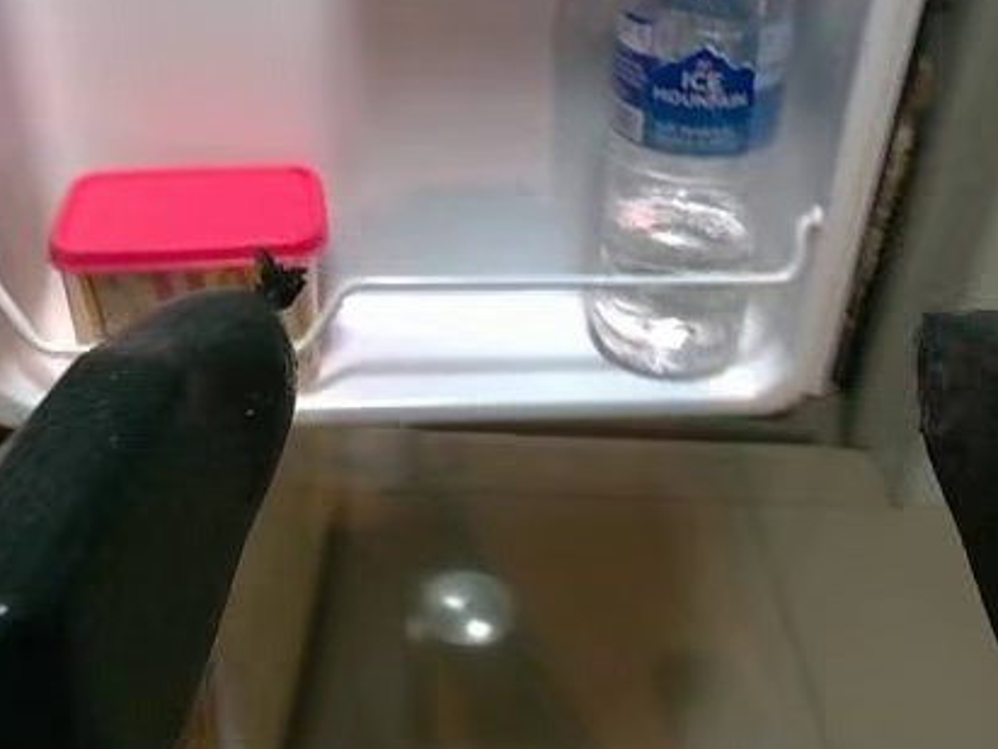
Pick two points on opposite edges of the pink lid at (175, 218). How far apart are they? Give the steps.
Real size ≈ 9.1 cm
Edges: (53, 224), (326, 212)
Size in the image = √((326 − 53)² + (224 − 212)²) = 273 px
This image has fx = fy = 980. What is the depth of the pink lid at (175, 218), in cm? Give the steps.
Distance = focal length × real size / size in the image = 980 × 9.1 / 273 = 32.7 cm
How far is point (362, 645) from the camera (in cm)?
96.5
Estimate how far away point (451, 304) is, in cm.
37.8
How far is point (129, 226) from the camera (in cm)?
32.4
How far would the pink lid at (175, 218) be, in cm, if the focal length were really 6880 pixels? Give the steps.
Distance = focal length × real size / size in the image = 6880 × 9.1 / 273 = 229.3 cm
